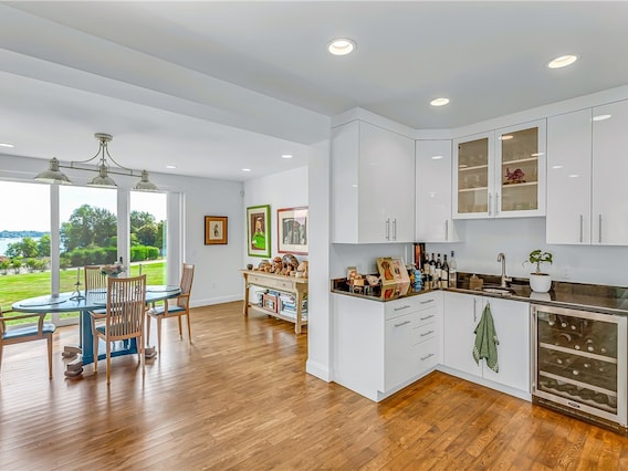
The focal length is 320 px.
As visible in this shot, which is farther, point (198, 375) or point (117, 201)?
point (117, 201)

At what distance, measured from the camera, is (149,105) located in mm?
2422

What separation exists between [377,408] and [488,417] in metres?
0.87

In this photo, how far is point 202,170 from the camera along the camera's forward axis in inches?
238

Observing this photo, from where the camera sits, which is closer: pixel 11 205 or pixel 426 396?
pixel 426 396

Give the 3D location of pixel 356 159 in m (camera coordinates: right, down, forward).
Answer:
(0.40, -0.70, 3.00)

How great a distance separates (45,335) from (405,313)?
12.2 feet

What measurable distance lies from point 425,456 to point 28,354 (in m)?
4.68

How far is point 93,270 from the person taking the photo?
448 cm

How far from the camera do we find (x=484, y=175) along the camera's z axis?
333 cm

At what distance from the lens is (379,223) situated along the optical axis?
125 inches

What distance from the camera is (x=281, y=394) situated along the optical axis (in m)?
3.04

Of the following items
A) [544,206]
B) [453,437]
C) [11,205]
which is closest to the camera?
[453,437]

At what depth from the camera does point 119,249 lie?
5812mm

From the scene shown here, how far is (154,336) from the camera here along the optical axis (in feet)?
15.5

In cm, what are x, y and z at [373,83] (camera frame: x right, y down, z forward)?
(45, -116, 247)

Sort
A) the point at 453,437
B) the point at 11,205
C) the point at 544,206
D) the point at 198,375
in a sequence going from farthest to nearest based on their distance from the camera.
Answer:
the point at 11,205
the point at 198,375
the point at 544,206
the point at 453,437

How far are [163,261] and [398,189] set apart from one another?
504 centimetres

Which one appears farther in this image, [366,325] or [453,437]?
[366,325]

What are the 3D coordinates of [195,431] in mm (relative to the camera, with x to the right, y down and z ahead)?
(-894, 1480, 2462)

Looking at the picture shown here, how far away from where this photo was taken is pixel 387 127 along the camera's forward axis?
3244 mm

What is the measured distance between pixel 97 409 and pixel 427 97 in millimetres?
3851

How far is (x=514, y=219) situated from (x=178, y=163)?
16.0ft
